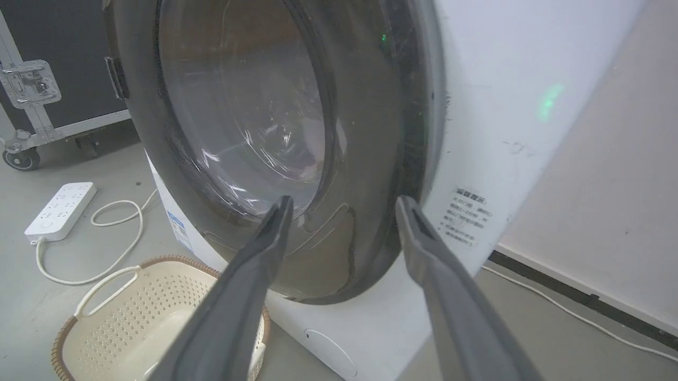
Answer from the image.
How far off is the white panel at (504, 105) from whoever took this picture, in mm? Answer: From the viewpoint of this photo, the white panel at (504, 105) is 158 mm away.
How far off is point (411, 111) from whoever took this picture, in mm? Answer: From the viewpoint of this photo, point (411, 111) is 138 mm away.
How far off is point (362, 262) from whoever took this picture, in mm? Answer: From the viewpoint of this photo, point (362, 262) is 216 mm away.
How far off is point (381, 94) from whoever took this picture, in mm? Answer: From the viewpoint of this photo, point (381, 94) is 144 mm away.
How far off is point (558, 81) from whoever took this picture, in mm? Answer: From the viewpoint of this photo, point (558, 81) is 139 mm away.
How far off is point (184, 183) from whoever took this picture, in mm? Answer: From the viewpoint of this photo, point (184, 183) is 415 mm away.
